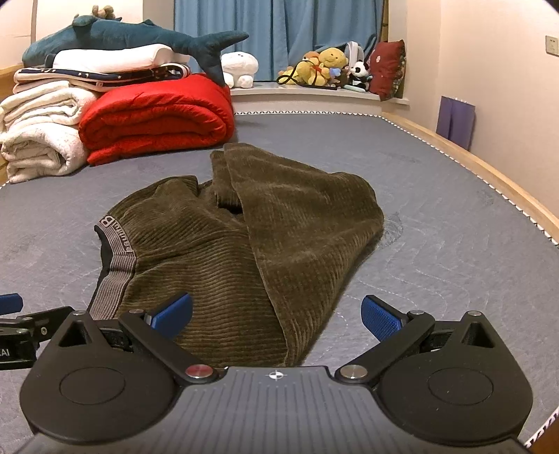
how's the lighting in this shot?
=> bright and fairly even
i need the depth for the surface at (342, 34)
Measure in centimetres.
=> 161.8
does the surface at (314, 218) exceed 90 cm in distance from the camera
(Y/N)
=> N
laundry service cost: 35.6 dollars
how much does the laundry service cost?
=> the laundry service costs 35.6 dollars.
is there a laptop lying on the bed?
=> no, there's no laptop on the bed.
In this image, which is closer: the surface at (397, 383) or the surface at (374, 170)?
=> surface at (397, 383)
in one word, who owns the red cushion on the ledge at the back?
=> unknown
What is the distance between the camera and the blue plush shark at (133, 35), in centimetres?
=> 71.4
